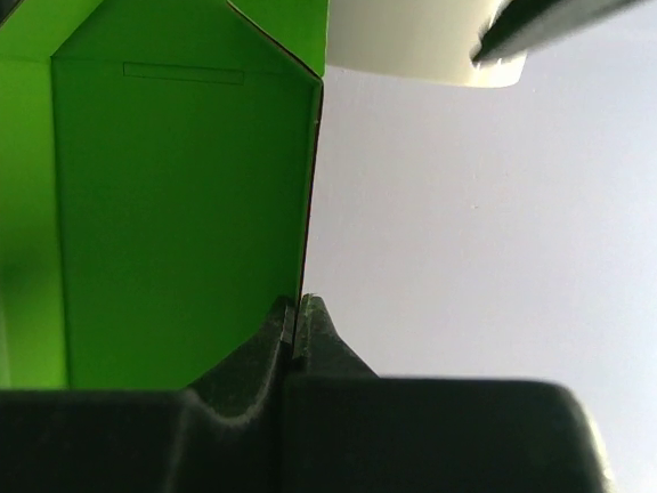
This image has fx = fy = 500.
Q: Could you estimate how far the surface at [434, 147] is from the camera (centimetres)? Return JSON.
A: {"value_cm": 63.8}
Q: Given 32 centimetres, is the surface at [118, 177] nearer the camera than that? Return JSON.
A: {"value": true}
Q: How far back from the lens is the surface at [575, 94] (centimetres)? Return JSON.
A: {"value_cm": 62.2}
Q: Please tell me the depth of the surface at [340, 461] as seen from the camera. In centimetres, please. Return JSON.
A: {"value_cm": 3.0}
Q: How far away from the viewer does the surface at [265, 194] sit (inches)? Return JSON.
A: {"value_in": 5.5}
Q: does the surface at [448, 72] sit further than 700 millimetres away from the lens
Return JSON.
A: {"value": false}
